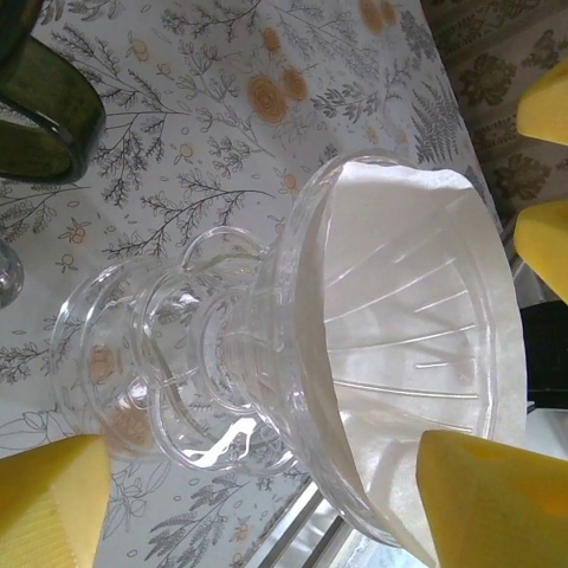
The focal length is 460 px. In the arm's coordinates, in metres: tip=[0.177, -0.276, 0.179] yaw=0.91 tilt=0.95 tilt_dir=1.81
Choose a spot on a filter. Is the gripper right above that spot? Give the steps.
Filter: pixel (411, 320)
Going straight down, the gripper lands at: (32, 423)
Offset right in the picture ≈ 0.087 m
Offset up in the picture ≈ 0.038 m
Picture right, in the arm's axes = (cos(yaw), sin(yaw)) = (cos(0.91), sin(0.91)) = (0.614, 0.790)
Picture up, in the arm's axes = (-sin(yaw), cos(yaw)) = (-0.790, 0.614)
Move = offset right × picture right + offset up × picture up = 0.087 × (0.614, 0.790) + 0.038 × (-0.790, 0.614) = (0.023, 0.092) m
Goal = tip + move = (0.177, -0.276) + (0.023, 0.092) = (0.200, -0.184) m
Length of the move = √(0.023² + 0.092²) = 0.095 m
Lined up (within 0.02 m)? 0.095 ≥ 0.02, so no
